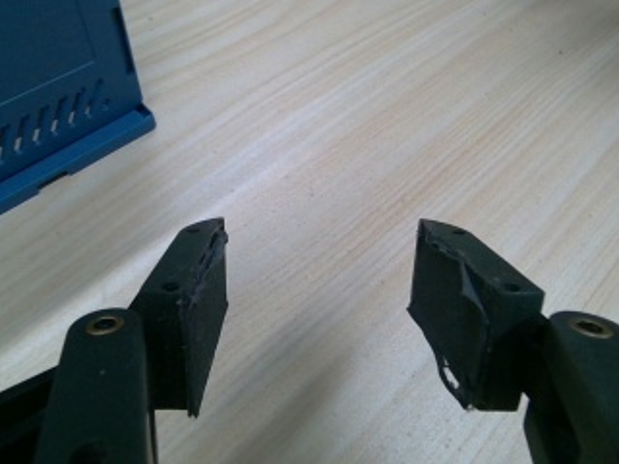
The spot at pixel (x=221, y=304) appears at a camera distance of 9.4 centimetres.
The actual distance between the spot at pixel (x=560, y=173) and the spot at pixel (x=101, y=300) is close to 18.4 centimetres.
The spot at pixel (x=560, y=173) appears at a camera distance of 18.1 centimetres.
